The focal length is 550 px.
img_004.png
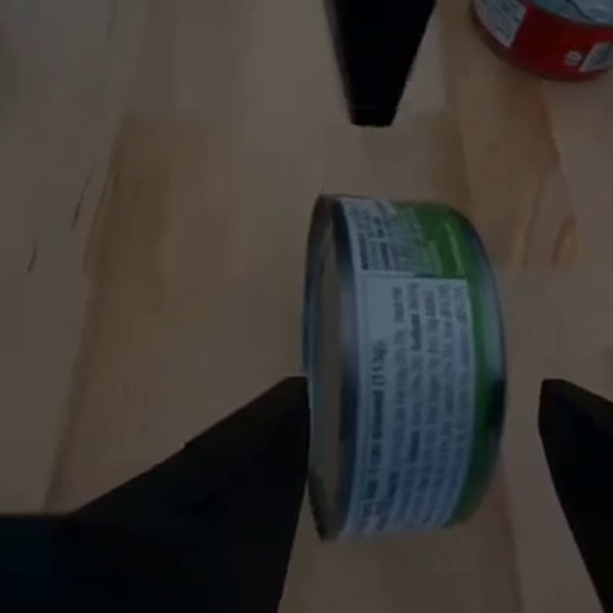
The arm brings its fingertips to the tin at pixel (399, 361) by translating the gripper 0.007 m to the left, 0.011 m up and 0.001 m back.
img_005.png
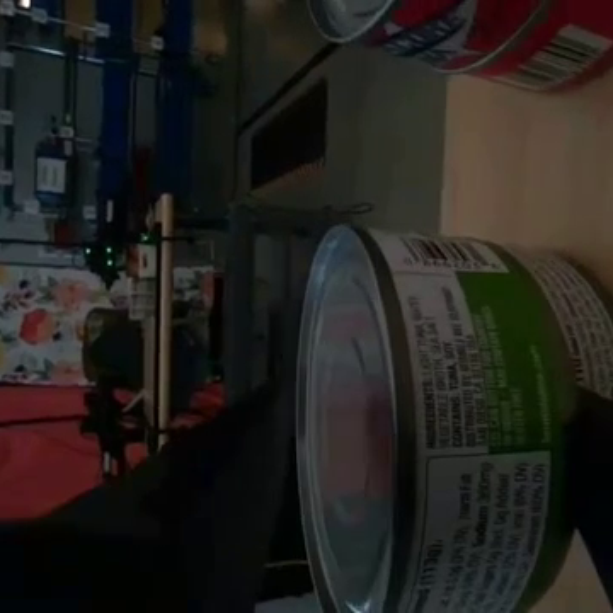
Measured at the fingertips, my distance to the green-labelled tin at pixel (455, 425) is 0.020 m.
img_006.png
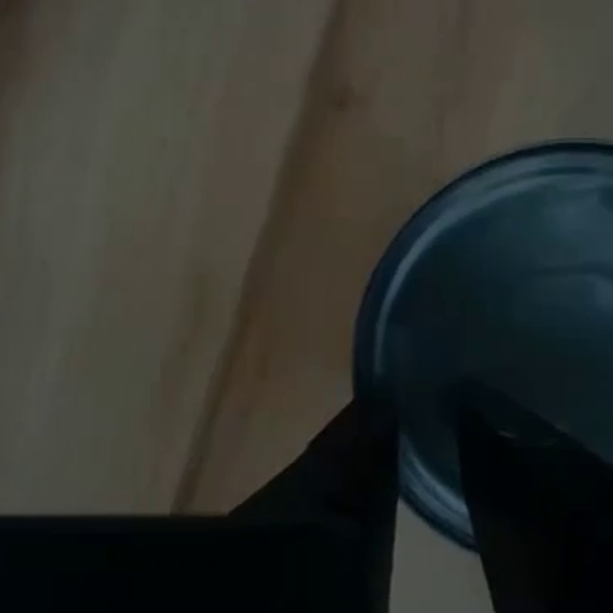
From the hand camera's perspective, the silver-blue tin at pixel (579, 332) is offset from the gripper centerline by 0.016 m up.
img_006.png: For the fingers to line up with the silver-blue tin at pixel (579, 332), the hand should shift 0.027 m to the right.
